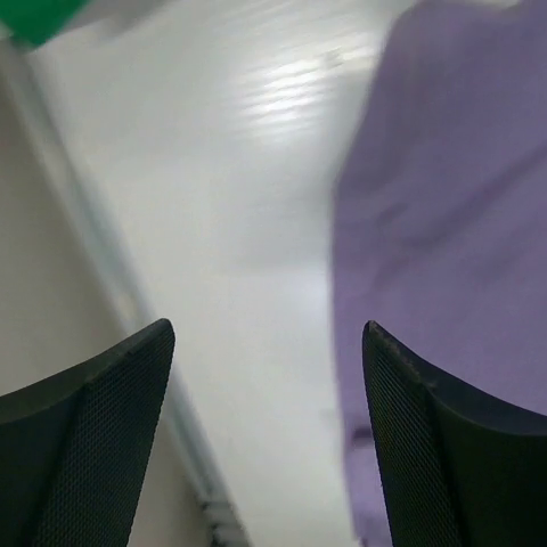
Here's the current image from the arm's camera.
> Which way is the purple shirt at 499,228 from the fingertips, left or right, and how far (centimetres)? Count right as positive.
11.6
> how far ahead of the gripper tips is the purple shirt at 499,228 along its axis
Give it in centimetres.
8.3
